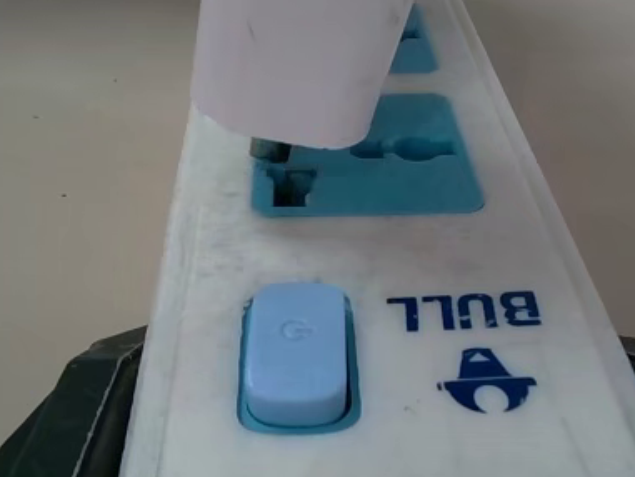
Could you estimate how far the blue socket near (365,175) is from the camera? Roughly 9.4 cm.
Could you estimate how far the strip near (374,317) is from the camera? Roughly 7.5 cm.
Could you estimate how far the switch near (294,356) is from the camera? Roughly 6.8 cm.
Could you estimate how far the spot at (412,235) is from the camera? Roughly 8.4 cm.
